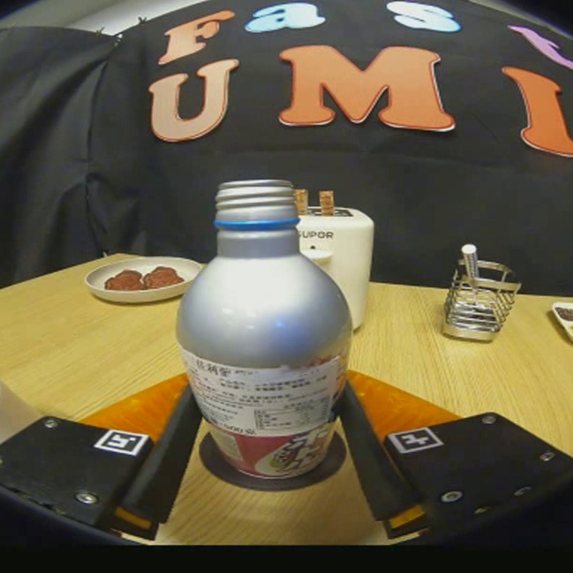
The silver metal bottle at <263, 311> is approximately 61 millimeters in width.
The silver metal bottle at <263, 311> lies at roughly 93 millimeters from the camera.
